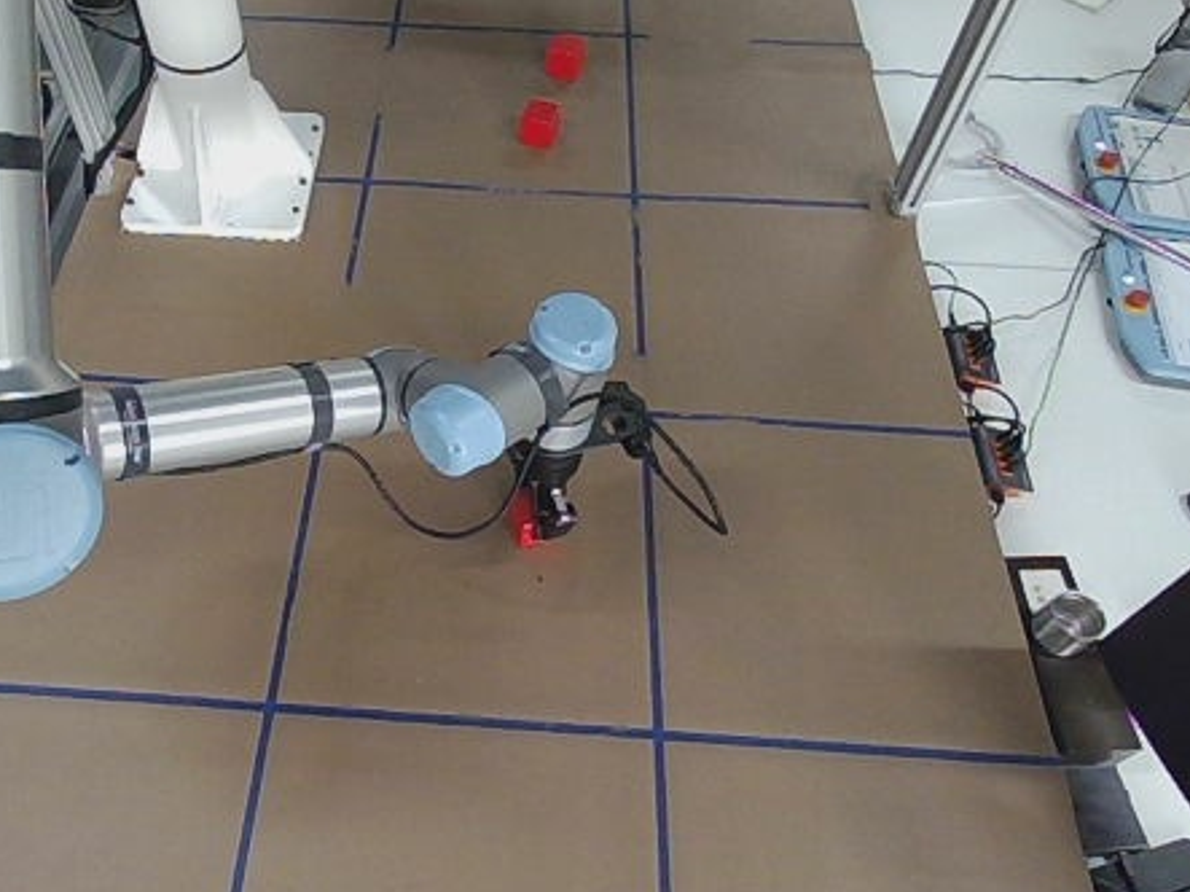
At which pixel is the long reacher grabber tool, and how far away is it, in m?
(1051, 189), 1.617 m
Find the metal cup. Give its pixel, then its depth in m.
(1065, 624), 1.085 m
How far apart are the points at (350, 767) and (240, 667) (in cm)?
16.1
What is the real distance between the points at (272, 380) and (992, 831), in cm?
80.4
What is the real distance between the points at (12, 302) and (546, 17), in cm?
135.9
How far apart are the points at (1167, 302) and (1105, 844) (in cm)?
82.6
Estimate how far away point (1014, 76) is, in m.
1.796
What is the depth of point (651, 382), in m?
1.266
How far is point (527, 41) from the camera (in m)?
1.688
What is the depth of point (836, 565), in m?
1.117
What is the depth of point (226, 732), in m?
1.008
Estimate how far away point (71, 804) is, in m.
0.969
